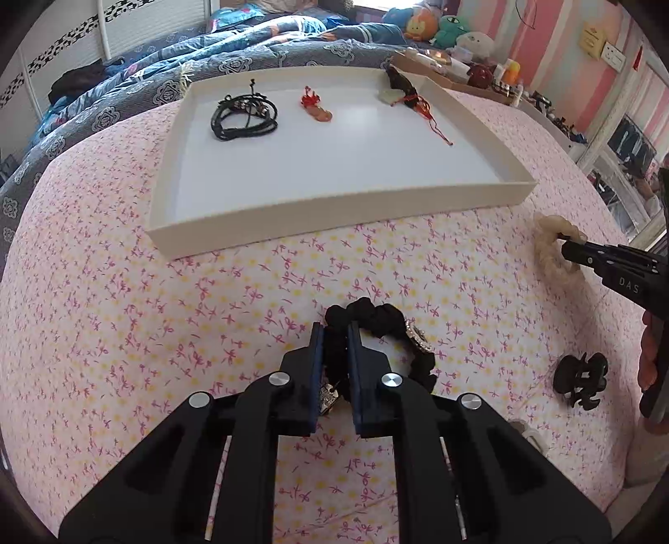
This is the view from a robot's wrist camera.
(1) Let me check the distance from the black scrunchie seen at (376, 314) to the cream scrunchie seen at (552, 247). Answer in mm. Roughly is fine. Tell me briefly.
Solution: Just about 183 mm.
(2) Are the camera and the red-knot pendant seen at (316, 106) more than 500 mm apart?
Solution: No
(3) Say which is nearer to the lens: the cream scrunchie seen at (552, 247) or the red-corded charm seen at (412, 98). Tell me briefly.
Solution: Going with the cream scrunchie.
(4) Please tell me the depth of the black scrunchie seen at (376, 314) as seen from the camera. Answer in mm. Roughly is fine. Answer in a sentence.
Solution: The camera is 134 mm from the black scrunchie seen at (376, 314).
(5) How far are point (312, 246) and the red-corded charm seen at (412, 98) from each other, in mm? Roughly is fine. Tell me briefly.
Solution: Roughly 256 mm in a straight line.
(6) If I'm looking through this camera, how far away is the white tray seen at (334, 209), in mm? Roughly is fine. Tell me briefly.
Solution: Roughly 152 mm from the viewpoint.
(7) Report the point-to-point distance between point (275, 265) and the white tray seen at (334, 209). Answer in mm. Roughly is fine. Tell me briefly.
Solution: Roughly 49 mm in a straight line.
